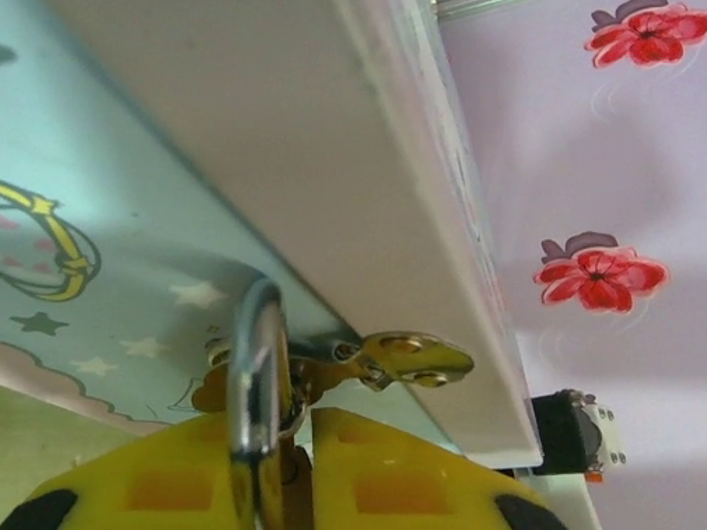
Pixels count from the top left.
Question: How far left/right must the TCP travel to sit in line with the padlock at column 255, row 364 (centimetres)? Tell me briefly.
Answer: Close to 0.3 centimeters to the left.

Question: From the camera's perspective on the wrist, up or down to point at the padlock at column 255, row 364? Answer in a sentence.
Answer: It has to go up to point at the padlock at column 255, row 364.

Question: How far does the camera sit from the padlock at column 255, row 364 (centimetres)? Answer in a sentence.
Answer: That's 6.3 centimeters.

